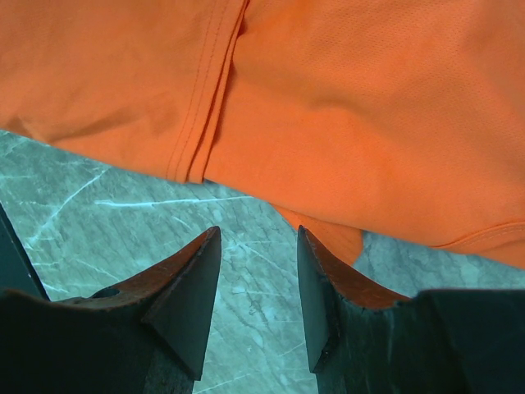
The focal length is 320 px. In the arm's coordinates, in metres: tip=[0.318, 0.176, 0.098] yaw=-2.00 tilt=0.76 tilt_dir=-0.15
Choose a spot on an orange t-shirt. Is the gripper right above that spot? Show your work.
Orange t-shirt: at (371, 115)
Spot straight below the gripper: (286, 209)
Error right in the image ≈ 0.049 m
Error up in the image ≈ 0.058 m
Image right, in the arm's axes = (cos(yaw), sin(yaw)) = (cos(-2.00), sin(-2.00)) = (-0.416, -0.909)
Image up, in the arm's axes = (-sin(yaw), cos(yaw)) = (0.909, -0.416)
Move = error right × image right + error up × image up = 0.049 × (-0.416, -0.909) + 0.058 × (0.909, -0.416) = (0.032, -0.069) m
New position = tip + move = (0.318, 0.176) + (0.032, -0.069) = (0.350, 0.107) m
Length of the move = √(0.032² + (-0.069)²) = 0.076 m
Lined up (within 0.02 m)? 0.076 ≥ 0.02, so no
